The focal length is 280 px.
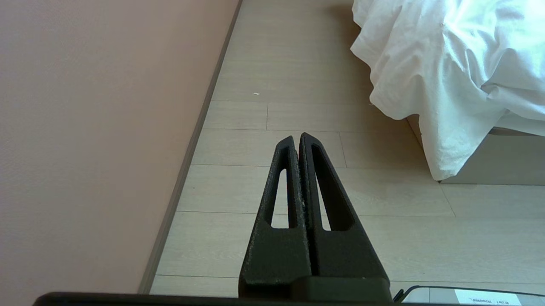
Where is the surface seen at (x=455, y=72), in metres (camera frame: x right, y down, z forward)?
(0.351, -0.163, 0.531)

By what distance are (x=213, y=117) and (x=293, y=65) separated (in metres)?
0.603

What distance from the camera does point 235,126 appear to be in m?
1.143

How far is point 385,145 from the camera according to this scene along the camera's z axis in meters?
1.079

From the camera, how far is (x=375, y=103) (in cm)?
72.3

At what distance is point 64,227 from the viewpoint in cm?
41.3

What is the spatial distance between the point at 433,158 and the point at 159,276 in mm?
748

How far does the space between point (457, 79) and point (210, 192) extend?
2.367 feet

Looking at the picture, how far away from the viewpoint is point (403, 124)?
1.170 m

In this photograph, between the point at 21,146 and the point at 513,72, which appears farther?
the point at 513,72

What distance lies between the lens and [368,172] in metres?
0.977

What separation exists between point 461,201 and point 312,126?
0.584 meters

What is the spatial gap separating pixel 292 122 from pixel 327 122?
146 mm

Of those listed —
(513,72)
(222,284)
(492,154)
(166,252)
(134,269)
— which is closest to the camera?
(513,72)

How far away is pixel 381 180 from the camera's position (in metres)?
0.952

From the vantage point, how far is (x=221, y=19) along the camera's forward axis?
4.818 ft

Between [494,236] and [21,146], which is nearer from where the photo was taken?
[21,146]

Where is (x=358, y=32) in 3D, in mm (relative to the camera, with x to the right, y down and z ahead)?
(573, -835, 1859)

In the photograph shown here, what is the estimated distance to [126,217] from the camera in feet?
1.929

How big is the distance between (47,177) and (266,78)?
45.88 inches

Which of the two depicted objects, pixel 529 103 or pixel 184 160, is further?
pixel 184 160

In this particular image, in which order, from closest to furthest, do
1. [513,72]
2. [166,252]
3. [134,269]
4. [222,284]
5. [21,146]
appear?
1. [21,146]
2. [513,72]
3. [134,269]
4. [222,284]
5. [166,252]

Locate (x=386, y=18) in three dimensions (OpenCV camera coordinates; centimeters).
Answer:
(28.8, -34.9, 70.2)
